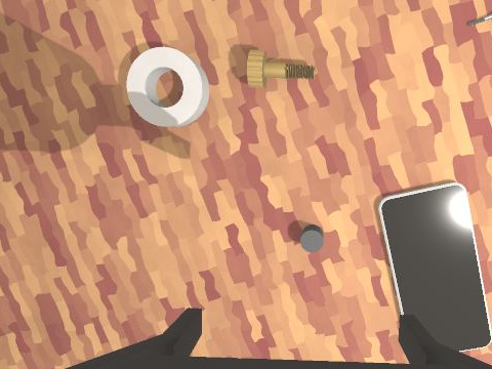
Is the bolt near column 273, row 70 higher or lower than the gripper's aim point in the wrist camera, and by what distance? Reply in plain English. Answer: I'd say 5.1 inches up.
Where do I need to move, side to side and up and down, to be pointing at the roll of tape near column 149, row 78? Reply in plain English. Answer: 4.9 inches left and 4.9 inches up should do it.
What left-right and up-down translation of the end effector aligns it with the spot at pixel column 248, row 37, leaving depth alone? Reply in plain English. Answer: I'd say 1.8 inches left and 6.3 inches up.
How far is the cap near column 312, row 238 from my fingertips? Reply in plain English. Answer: 6.6 inches.
